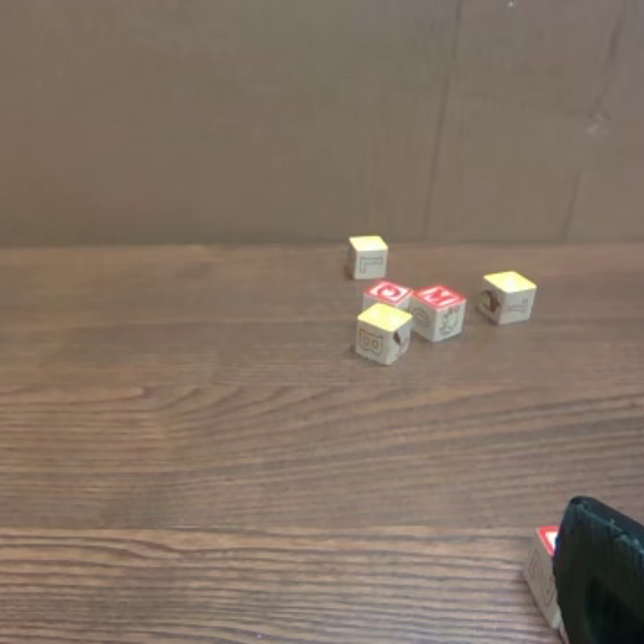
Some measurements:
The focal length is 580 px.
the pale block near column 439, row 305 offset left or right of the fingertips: right by 145 millimeters
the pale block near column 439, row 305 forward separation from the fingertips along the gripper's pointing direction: 324 millimeters
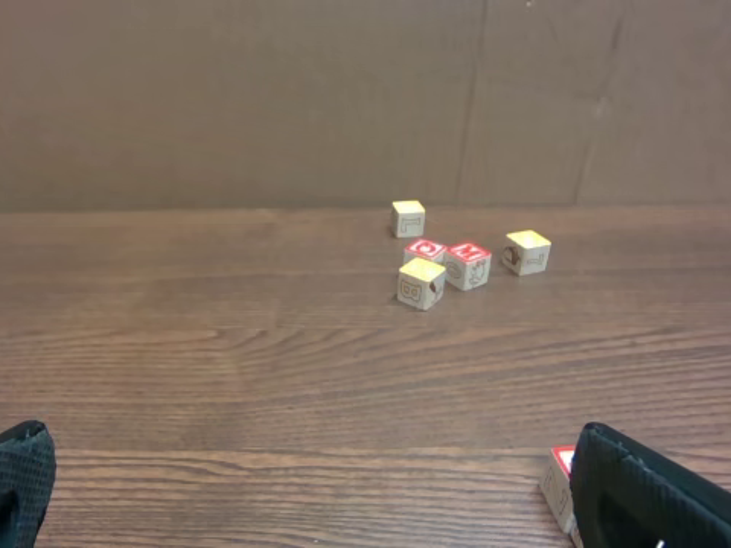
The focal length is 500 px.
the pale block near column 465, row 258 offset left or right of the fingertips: right by 140 millimeters
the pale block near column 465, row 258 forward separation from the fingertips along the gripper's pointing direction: 327 millimeters
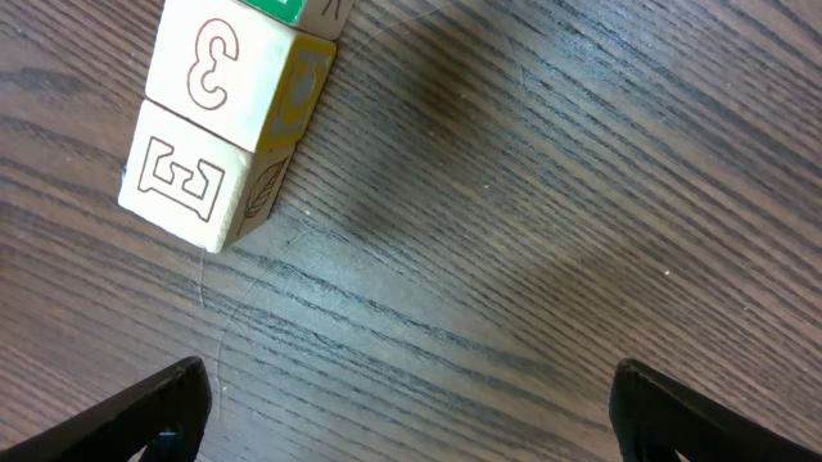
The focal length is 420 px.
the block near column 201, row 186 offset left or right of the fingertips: left by 51 millimeters
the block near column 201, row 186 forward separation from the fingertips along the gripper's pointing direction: 26 millimeters
